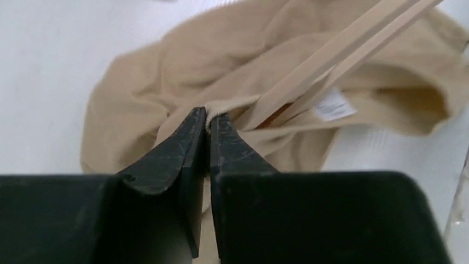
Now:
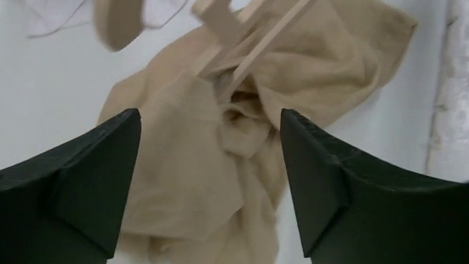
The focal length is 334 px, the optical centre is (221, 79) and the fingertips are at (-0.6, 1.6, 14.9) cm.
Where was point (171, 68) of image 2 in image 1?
[190, 50]
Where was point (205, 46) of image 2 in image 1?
[232, 29]
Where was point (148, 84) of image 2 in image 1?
[161, 66]
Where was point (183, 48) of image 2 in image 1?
[204, 29]
